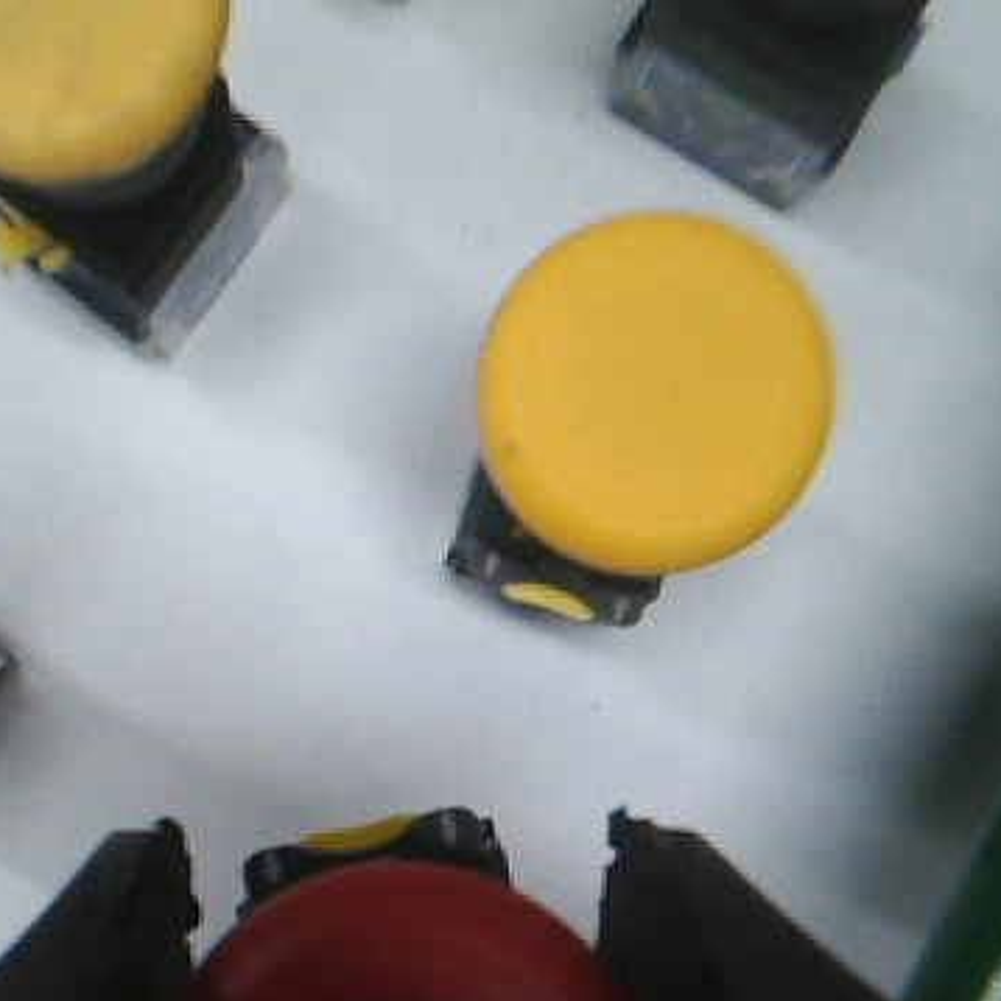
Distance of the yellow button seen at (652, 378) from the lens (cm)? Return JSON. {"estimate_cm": 14.7}
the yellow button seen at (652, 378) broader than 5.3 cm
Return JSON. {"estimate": false}
